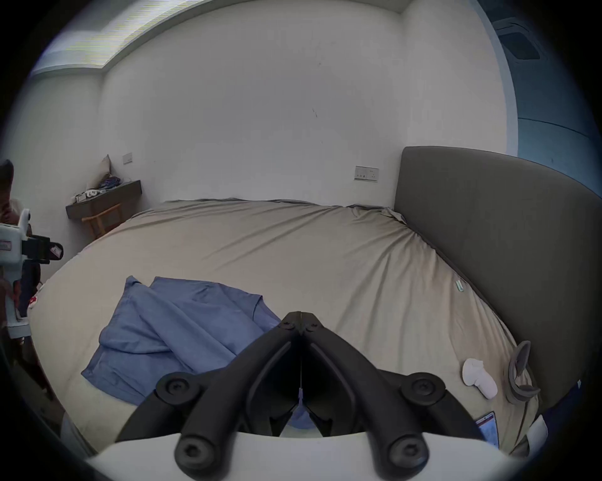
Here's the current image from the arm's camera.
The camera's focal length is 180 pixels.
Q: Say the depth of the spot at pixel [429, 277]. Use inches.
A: roughly 20.9 inches
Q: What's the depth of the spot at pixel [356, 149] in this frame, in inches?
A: roughly 42.7 inches
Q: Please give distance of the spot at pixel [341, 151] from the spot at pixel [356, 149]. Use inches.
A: roughly 4.1 inches
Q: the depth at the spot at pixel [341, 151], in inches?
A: roughly 43.3 inches
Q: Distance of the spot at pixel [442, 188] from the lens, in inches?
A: roughly 26.0 inches
